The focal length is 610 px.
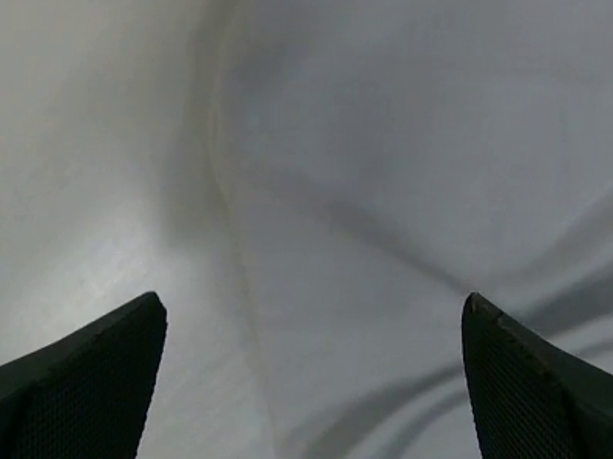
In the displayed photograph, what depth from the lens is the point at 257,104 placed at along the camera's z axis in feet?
0.849

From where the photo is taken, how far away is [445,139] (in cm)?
27.2

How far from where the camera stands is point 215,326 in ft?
0.909

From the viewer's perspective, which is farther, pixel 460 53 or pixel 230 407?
pixel 230 407

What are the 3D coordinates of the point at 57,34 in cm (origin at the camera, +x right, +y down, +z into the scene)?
(-9.8, -7.7, 24.4)

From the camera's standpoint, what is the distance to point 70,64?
9.70 inches

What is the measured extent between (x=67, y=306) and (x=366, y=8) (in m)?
0.181

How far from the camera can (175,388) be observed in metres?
0.281

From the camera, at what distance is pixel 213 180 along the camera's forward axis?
26.3 centimetres

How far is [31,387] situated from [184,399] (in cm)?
20.2

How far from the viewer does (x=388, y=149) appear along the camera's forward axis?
0.270 m

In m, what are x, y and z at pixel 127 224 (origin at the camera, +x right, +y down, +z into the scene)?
(-0.076, -0.002, 0.263)

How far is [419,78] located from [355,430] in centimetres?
17.1

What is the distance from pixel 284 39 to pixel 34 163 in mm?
115

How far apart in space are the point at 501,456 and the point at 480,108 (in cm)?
19.1

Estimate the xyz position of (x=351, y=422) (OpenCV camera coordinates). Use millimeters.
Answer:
(22, 95, 296)

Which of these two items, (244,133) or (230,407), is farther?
(230,407)

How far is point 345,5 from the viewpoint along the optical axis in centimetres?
25.5

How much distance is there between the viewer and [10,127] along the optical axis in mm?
249

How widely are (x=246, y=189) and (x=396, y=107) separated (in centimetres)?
7.5

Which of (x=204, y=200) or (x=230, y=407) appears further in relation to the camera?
(x=230, y=407)
